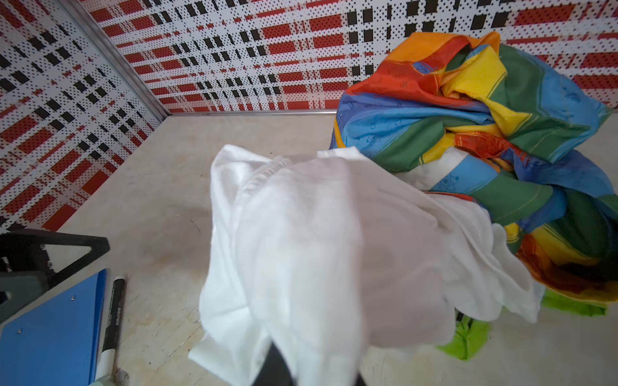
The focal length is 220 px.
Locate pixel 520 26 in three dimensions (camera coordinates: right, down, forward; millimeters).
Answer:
(356, -263, 361)

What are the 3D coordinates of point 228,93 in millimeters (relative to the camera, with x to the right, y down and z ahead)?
(-249, -289, 674)

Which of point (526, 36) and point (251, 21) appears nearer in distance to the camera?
point (526, 36)

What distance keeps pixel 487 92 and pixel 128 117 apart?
0.935 metres

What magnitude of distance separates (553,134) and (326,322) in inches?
11.32

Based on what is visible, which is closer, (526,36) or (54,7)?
(526,36)

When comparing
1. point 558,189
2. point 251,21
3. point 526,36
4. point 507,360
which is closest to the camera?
point 558,189

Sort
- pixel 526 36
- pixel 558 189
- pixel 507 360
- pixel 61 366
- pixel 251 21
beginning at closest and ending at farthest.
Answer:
pixel 558 189 < pixel 507 360 < pixel 61 366 < pixel 526 36 < pixel 251 21

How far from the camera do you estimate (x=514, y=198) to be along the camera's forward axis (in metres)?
0.180

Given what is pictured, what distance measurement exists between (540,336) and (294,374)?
32.0cm

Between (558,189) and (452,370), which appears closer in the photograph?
(558,189)

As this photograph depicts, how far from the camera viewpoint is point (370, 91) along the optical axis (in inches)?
10.18

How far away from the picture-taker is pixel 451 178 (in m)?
0.201

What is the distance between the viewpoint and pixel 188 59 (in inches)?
24.21

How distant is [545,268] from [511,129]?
0.141 metres

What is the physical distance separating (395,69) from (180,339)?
44.5 centimetres

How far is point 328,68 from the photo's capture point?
1.721 feet

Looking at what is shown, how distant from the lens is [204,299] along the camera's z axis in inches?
4.73

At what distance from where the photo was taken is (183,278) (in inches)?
15.02

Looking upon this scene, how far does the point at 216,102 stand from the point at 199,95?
0.060 metres

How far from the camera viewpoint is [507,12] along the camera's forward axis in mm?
352

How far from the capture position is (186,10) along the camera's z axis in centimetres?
50.8

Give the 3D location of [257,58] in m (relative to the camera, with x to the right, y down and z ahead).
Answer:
(-0.130, -0.323, 0.554)
